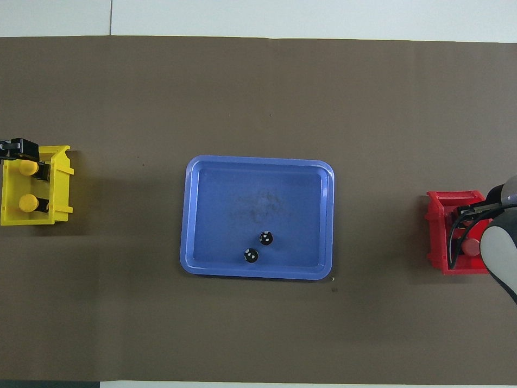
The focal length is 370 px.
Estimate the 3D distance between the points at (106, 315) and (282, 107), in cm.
61.6
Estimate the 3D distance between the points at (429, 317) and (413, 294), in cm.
5.7
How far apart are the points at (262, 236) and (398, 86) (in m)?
0.482
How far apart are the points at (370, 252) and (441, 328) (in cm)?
22.5
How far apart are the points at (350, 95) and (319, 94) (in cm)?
7.3
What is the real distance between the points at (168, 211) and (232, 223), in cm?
14.8
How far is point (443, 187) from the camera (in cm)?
85.3
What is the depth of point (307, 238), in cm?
84.5
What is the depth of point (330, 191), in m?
0.831
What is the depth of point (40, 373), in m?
0.809
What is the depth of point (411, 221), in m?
0.849
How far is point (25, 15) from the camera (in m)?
0.914
